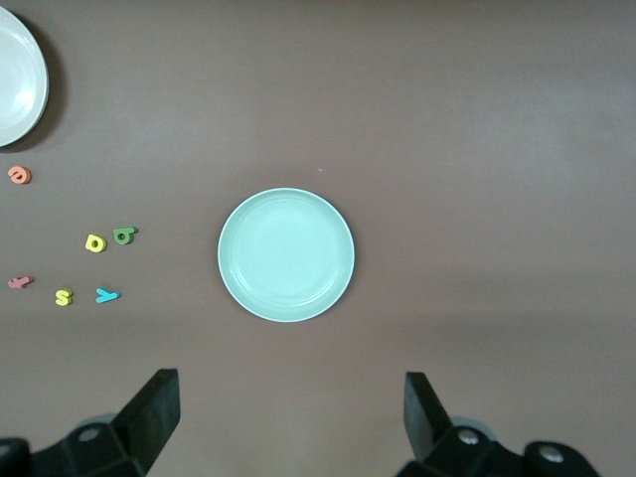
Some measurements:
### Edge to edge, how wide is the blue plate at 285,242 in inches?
7.8 inches

